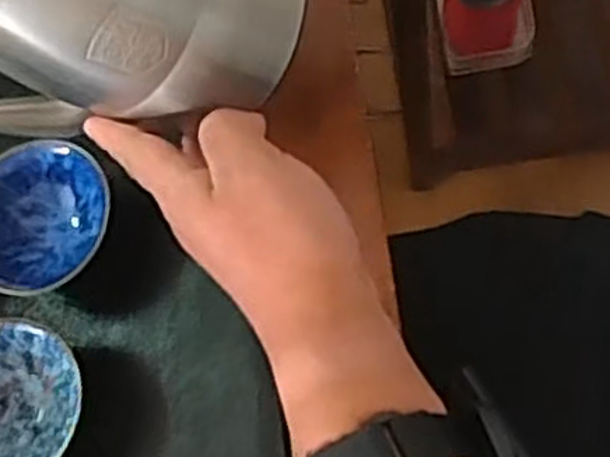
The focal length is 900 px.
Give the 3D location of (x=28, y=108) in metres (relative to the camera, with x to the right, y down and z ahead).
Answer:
(-0.136, -0.062, 0.464)

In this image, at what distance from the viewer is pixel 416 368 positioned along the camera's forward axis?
0.360 metres

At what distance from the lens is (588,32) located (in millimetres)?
1231

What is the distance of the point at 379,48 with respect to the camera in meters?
1.352

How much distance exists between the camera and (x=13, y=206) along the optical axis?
0.527 metres

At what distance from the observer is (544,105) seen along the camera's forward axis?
3.882ft

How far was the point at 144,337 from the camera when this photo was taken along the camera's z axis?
1.706ft

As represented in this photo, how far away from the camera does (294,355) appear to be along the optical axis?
0.354 m

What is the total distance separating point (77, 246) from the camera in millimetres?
527

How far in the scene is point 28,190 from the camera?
1.737ft
